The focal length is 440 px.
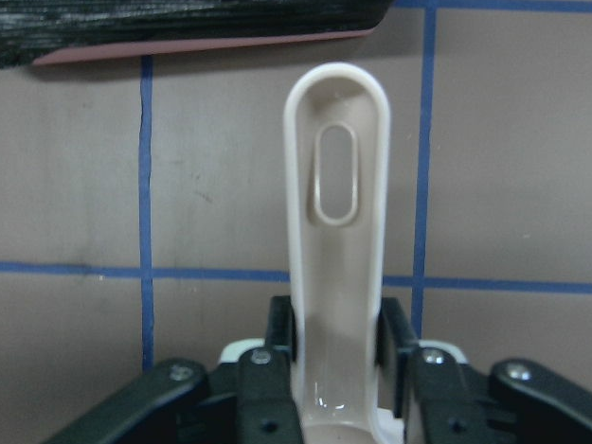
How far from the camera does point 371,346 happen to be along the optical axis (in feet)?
0.485

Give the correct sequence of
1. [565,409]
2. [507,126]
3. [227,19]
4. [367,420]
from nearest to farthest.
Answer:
[565,409]
[367,420]
[227,19]
[507,126]

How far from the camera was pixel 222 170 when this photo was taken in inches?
14.45

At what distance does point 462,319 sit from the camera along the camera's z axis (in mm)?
365

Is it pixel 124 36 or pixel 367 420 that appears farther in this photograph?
pixel 124 36

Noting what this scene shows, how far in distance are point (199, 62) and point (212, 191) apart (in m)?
0.107

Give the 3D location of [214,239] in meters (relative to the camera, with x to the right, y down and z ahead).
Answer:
(-0.069, 0.014, 0.372)

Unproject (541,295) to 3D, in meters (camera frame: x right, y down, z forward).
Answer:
(0.204, 0.061, 0.360)

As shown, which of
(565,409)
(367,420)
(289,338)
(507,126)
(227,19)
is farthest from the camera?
(507,126)

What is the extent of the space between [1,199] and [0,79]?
0.101 meters

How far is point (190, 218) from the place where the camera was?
37.1 cm

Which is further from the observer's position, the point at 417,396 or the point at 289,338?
the point at 289,338

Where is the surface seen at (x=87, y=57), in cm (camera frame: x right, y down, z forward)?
(-16.1, -12.7, 33.9)

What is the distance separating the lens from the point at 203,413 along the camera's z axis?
10.1cm

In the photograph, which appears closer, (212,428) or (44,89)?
(212,428)

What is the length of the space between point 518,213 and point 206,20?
0.285 metres

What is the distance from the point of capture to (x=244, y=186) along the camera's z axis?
36.7cm

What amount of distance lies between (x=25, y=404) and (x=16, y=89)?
27.5cm

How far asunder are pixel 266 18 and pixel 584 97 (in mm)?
262

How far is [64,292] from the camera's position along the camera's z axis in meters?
0.382

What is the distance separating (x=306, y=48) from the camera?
35.7 centimetres

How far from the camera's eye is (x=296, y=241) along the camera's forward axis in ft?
0.456

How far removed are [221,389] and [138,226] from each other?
0.295 metres
